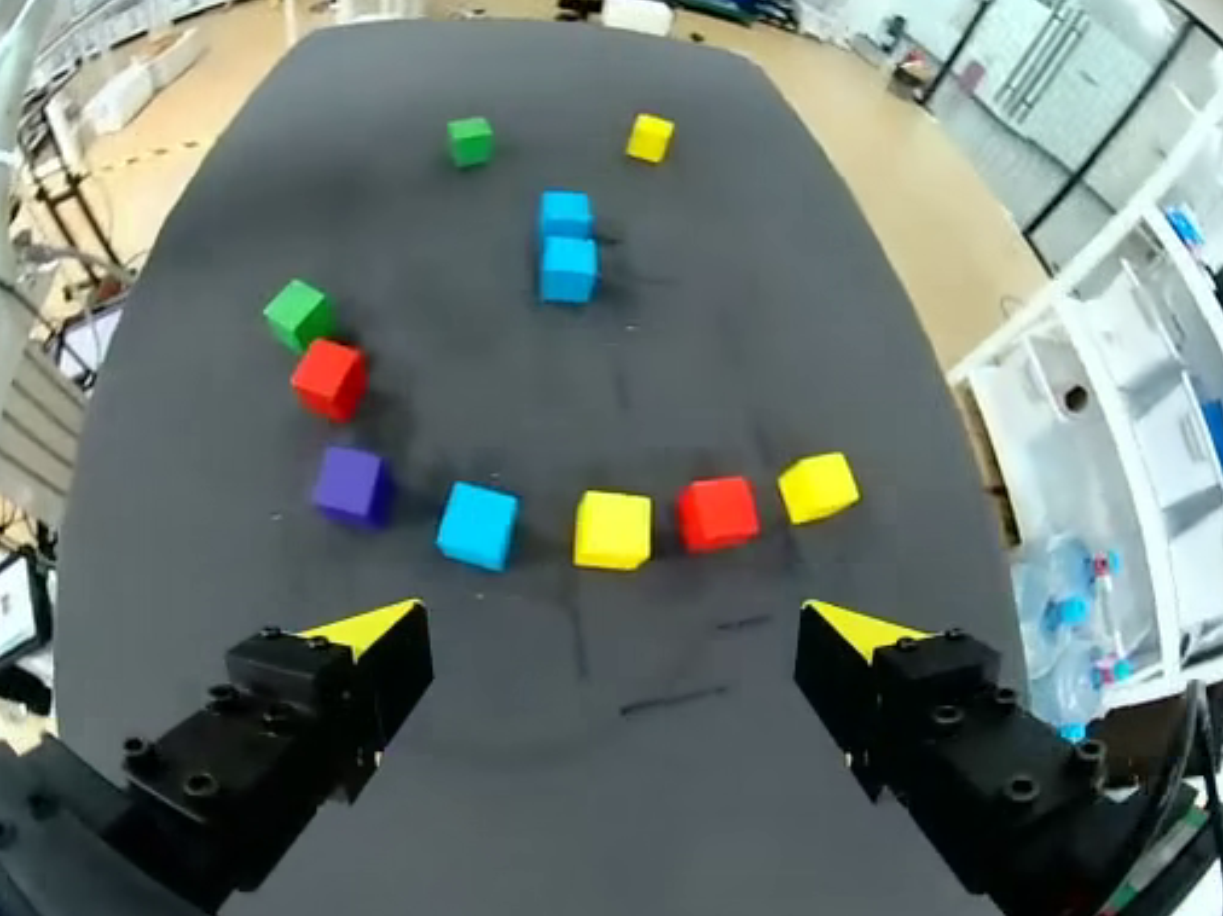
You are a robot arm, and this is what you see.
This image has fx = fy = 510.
**Imagine a barrier running down the right edge of the frame. Which would be nearer to it sideways, the red cube at pixel [716, 508] or the green cube at pixel [296, 315]?**
The red cube

**Cropping in from just one edge, from which edge, top or bottom, would the green cube at pixel [296, 315] survive longer than the yellow cube at pixel [612, 530]?**
Bottom

